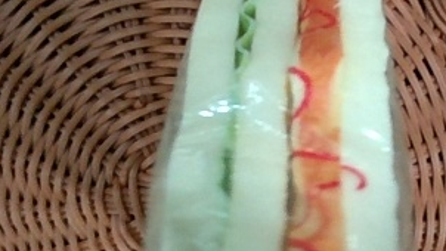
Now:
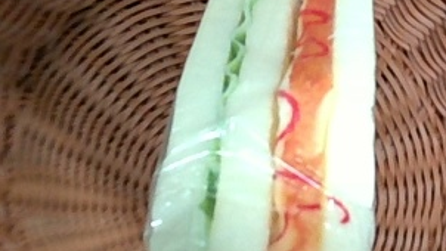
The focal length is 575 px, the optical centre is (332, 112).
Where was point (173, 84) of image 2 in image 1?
[131, 45]
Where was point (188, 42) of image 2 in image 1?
out of view
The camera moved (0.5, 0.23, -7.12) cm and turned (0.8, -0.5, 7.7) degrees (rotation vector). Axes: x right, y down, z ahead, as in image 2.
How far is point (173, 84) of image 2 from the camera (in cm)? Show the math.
Match in image 1: (131, 45)
Lens distortion: small
With the camera's turn undone = (131, 45) rotated by (-0.8, 0.5, -7.7) degrees = (130, 80)
Disparity in x = 130 - 173 = -43 px
Pixels from centre = 130 - 332 = -202 px
Depth = (focal length * move right - pixels from centre * move ahead) / disparity = (575 * 0.5 - (-202) * (-7.12)) / (-43) = (287.5 - 1438.24) / (-43) = -1150.74 / (-43) = 26.8 cm
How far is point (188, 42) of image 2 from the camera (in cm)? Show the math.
Match in image 1: out of view, so can't triangulate
Depth ~ 26.4 cm
